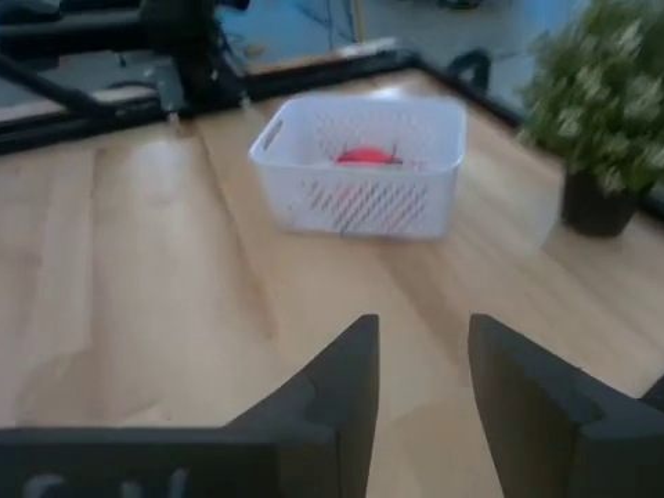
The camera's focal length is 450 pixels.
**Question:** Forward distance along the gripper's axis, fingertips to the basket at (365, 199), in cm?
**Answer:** 30.3cm

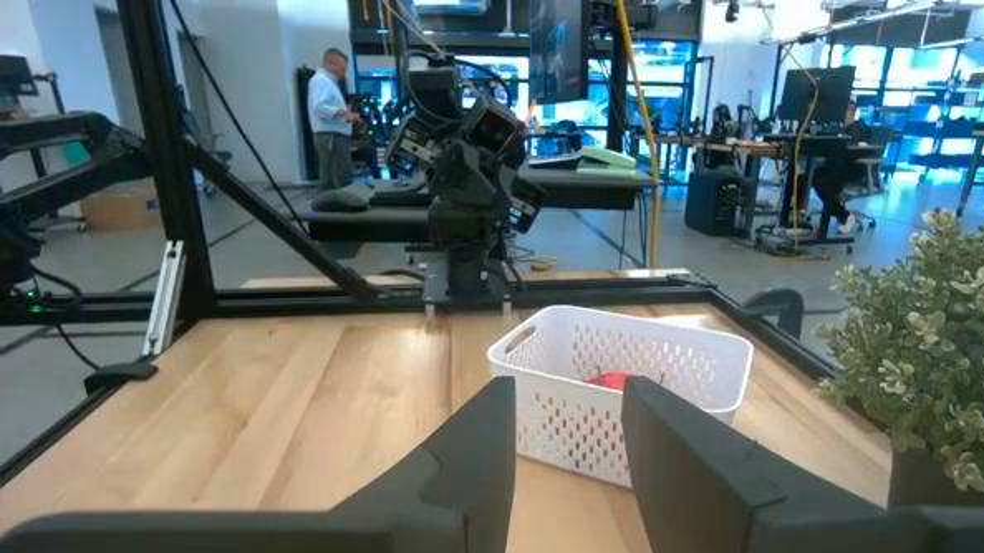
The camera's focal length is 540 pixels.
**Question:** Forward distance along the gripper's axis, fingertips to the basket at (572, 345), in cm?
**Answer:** 39.4cm

